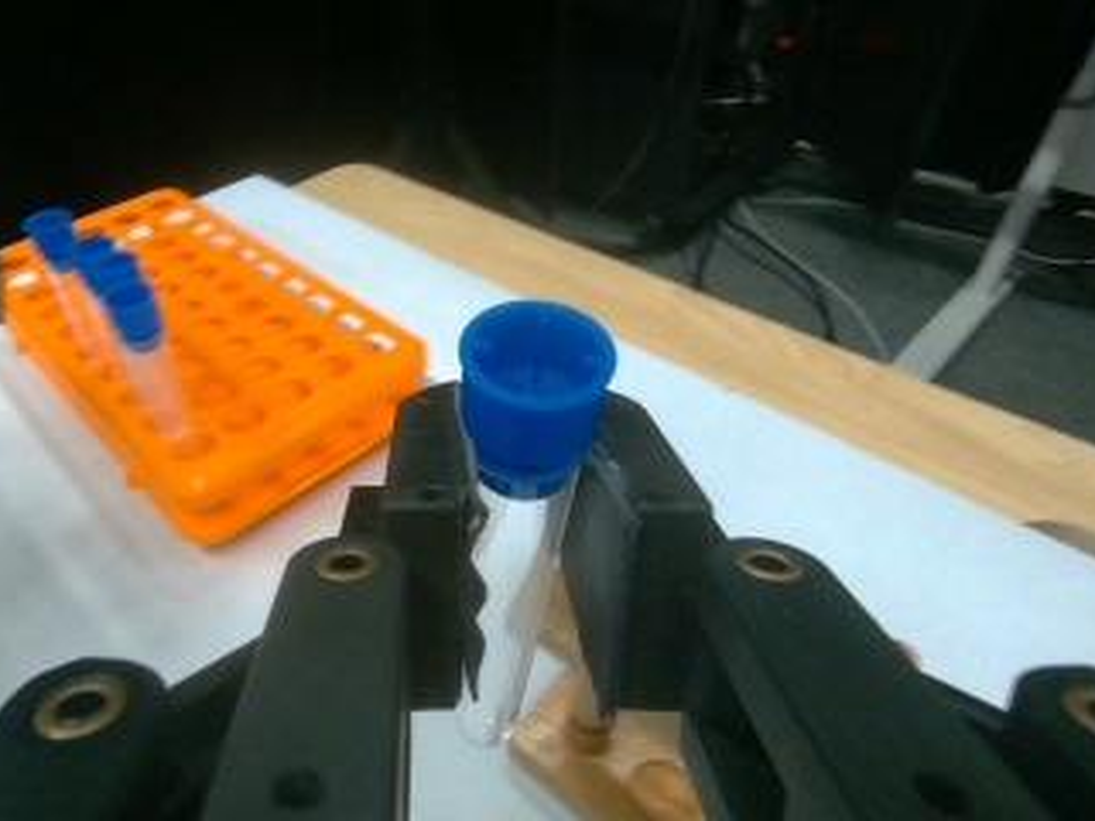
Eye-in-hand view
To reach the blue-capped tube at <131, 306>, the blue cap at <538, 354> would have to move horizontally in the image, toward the left.
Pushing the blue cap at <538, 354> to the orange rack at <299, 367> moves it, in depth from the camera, farther
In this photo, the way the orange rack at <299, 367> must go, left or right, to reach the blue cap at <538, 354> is right.
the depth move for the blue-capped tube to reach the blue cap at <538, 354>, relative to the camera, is closer
